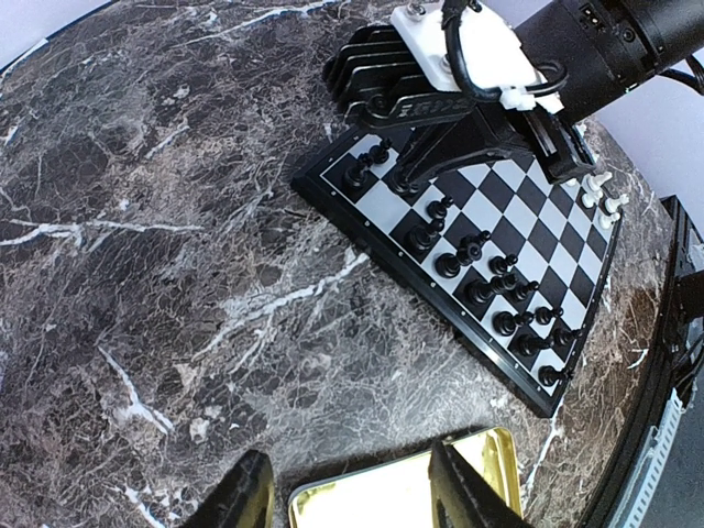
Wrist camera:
The spot at x=63, y=418 closer than 95 mm to the lens?

No

What is the range offset of the spot at x=617, y=415 behind the spot at x=146, y=509 in mm? Roughly is fine. Leave out the unit.

120

I need to know: is the spot at x=156, y=68 over 200 mm from the camera?

Yes

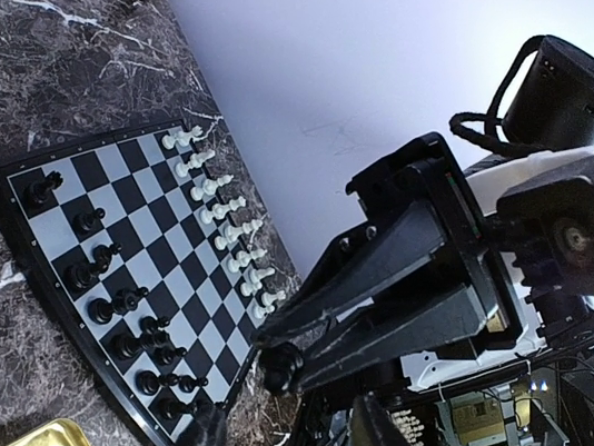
The spot at x=426, y=79 closer than 800 mm to the lens?

Yes

I need to know: is the spot at x=581, y=112 over 57 mm from the camera?

Yes

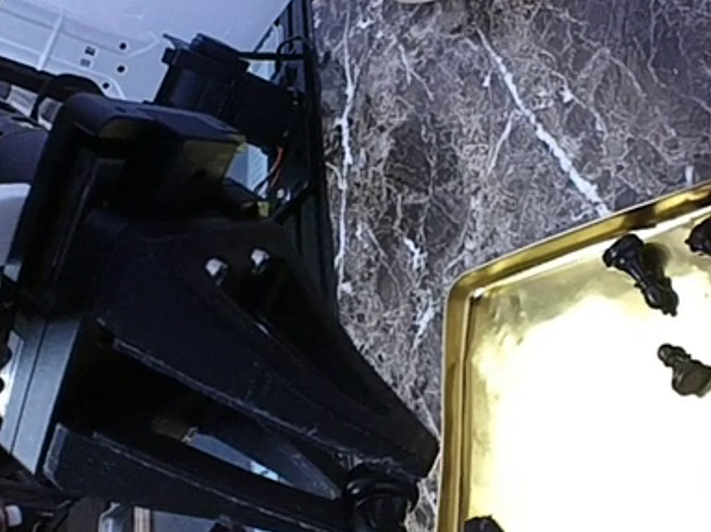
The spot at x=594, y=160 closer than 460 mm to the lens?

Yes

I need to know: is the spot at x=568, y=501 over 610 mm from the camera?

No

